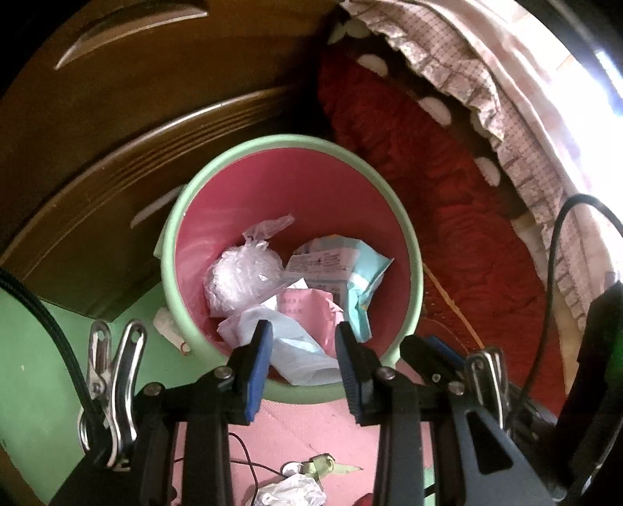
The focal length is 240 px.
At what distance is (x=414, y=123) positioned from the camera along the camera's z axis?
7.39 inches

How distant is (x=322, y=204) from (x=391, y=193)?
0.095 metres

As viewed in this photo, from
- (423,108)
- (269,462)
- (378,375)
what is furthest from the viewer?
(269,462)

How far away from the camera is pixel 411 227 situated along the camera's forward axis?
235 mm

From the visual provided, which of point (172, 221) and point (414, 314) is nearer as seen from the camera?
point (172, 221)

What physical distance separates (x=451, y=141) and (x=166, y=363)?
49.0cm

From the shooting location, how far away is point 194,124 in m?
0.170

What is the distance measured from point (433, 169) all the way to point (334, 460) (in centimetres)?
49.8

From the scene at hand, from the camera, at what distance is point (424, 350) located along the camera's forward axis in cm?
9.3

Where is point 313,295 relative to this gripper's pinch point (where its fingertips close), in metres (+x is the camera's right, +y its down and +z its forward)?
(0.010, -0.004, 0.100)

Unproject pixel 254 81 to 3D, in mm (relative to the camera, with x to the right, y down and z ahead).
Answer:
(-46, -170, 171)

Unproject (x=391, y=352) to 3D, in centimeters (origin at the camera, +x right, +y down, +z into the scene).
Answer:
(7.3, 7.4, 18.0)

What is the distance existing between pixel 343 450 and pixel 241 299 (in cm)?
35.6

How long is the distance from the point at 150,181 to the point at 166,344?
0.277m

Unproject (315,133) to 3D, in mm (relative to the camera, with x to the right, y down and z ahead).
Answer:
(16, -168, 277)

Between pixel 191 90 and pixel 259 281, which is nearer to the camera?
pixel 191 90

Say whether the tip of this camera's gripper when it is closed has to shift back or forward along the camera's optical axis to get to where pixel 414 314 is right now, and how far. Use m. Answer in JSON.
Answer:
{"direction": "forward", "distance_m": 0.071}

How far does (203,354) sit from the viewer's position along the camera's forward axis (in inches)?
5.42

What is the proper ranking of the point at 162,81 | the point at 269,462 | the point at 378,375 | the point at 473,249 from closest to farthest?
the point at 378,375
the point at 162,81
the point at 473,249
the point at 269,462

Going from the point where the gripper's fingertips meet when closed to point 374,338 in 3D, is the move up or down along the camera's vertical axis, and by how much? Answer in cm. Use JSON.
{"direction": "down", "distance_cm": 3.8}

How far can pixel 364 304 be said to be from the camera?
249 mm

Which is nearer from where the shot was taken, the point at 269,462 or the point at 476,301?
the point at 476,301

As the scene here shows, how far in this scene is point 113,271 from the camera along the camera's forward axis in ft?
0.757

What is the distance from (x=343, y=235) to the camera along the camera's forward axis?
0.314 m

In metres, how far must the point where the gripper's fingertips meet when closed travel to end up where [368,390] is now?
0.066

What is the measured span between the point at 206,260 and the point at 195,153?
162 mm

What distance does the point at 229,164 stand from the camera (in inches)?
8.11
